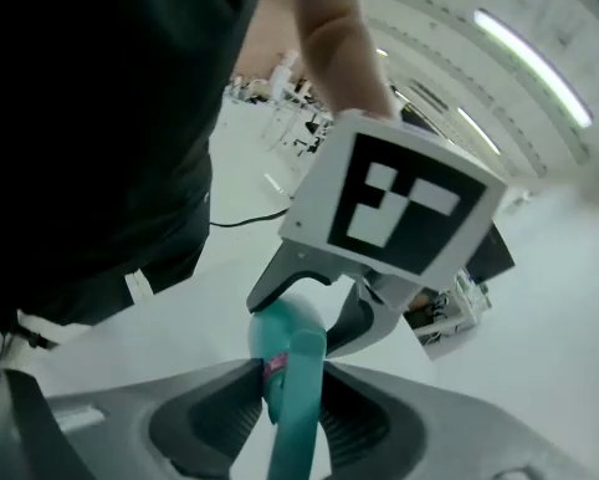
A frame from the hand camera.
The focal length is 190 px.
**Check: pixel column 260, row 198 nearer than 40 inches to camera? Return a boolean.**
False

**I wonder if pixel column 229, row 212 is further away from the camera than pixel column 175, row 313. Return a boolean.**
True

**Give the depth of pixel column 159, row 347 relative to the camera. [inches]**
About 7.0 inches.

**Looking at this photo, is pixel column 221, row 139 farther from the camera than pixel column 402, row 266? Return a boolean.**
True

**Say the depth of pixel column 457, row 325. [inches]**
It's about 46.7 inches away.

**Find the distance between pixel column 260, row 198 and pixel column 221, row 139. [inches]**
They're about 38.7 inches apart.

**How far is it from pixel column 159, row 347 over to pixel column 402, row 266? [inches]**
It's about 10.8 inches.

